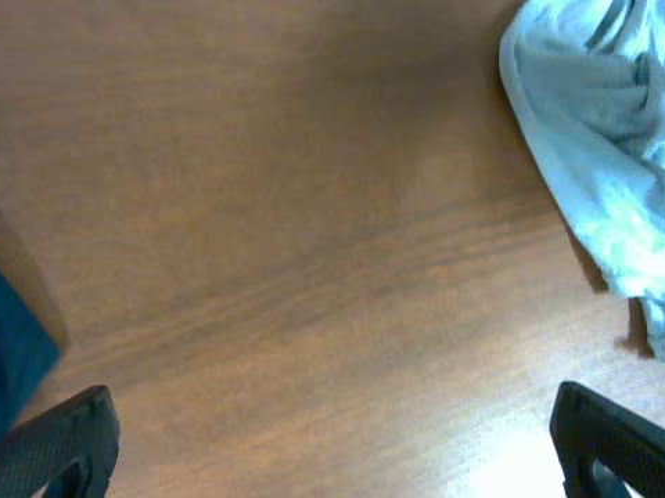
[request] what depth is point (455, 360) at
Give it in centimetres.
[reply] It's 31.8 cm away.
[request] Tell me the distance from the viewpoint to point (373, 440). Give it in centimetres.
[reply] About 29.5 cm.
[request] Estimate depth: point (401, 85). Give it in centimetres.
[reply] 34.6 cm, roughly.
